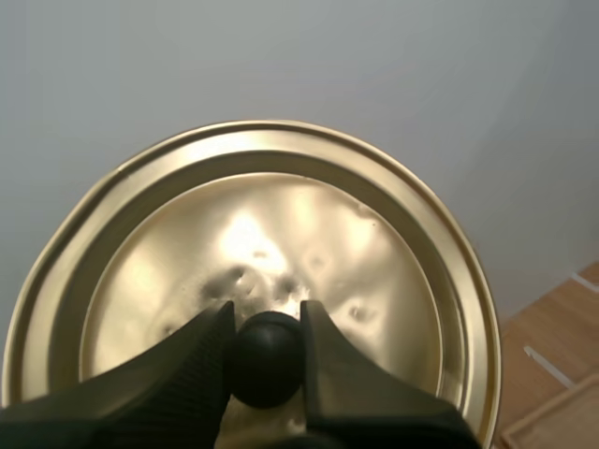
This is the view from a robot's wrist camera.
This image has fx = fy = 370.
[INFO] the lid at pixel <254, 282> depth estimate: 142 millimeters.
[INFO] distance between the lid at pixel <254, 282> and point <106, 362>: 62 millimeters.
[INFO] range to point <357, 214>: 149 millimeters.
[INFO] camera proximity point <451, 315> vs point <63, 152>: Point <451, 315>.
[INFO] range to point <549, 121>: 475 millimeters.
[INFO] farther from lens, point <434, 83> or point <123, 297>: Point <434, 83>.
